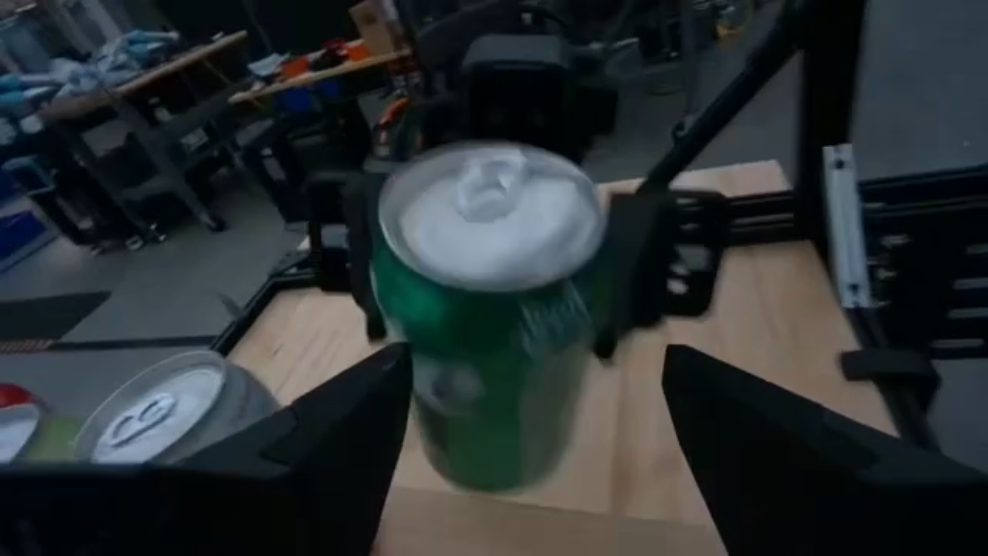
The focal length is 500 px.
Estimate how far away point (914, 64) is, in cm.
233.5
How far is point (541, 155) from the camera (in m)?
0.138
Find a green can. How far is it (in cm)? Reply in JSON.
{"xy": [491, 284], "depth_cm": 11.4}
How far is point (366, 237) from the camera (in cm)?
18.2
